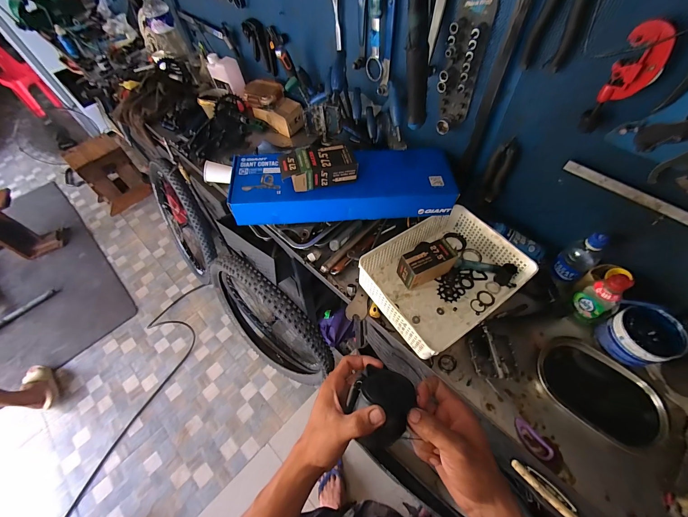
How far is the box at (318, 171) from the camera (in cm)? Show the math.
Edges: (281, 176), (356, 160)
Physical size across the line of sight ≈ 17.1 cm
Size in the image = √((356 − 281)² + (176 − 160)²) = 77 px
Focal length ≈ 290 px
Depth = focal length × physical size / size in the image = 290 × 17.1 / 77 = 64.4 cm
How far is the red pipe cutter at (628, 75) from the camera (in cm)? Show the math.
Edges: (657, 18), (590, 132)
Physical size across the line of sight ≈ 19.5 cm
Size in the image = √((657 − 590)² + (132 − 18)²) = 132 px
Depth = focal length × physical size / size in the image = 290 × 19.5 / 132 = 42.8 cm
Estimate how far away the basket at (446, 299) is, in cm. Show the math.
Edges: (388, 320), (502, 235)
Physical size across the line of sight ≈ 32.7 cm
Size in the image = √((502 − 388)² + (320 − 235)²) = 142 px
Depth = focal length × physical size / size in the image = 290 × 32.7 / 142 = 66.8 cm
